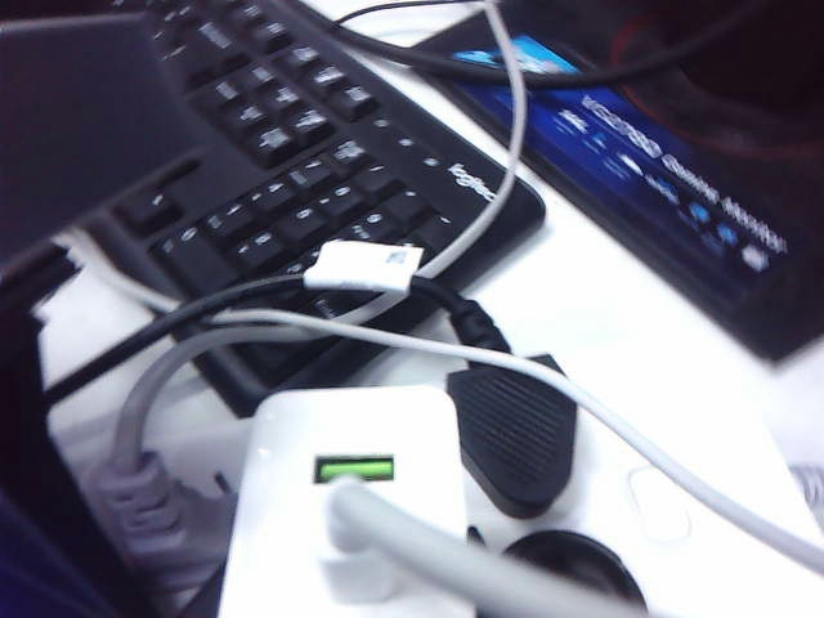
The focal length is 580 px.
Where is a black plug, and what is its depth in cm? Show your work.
Position in the image: (516, 421)
Opposite edges: (500, 509), (514, 372)
Apparent size = √((514 − 500)² + (509 − 372)²) = 138 px
Real size ≈ 3.5 cm
Depth = focal length × real size ÷ apparent size = 580 × 3.5 ÷ 138 = 14.7 cm
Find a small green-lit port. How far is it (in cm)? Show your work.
Position in the image: (367, 466)
Opposite edges: (316, 469), (393, 469)
Apparent size = 393 − 316 = 77 px
Real size ≈ 1.1 cm
Depth = focal length × real size ÷ apparent size = 580 × 1.1 ÷ 77 = 8.3 cm
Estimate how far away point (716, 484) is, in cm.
16.2
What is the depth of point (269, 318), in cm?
19.3
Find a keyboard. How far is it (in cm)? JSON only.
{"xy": [318, 155], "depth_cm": 24.7}
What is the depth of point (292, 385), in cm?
19.2
